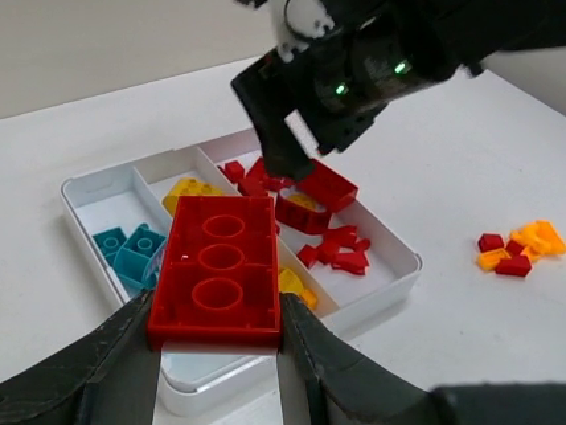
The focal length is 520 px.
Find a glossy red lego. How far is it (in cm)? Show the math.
Pixel: (216, 298)
Opposite edges: (160, 272), (276, 275)
Apparent span = sqrt((276 - 160)^2 + (275 - 272)^2) = 116 px
Physical span ≈ 3.0 cm
Distance from the camera = focal length * physical span / apparent span = 520 * 3.0 / 116 = 13.4 cm
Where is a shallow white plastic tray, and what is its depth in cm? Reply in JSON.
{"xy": [122, 195], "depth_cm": 56.6}
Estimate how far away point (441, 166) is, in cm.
65.8
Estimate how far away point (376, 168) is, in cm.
64.3
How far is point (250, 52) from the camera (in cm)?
79.4
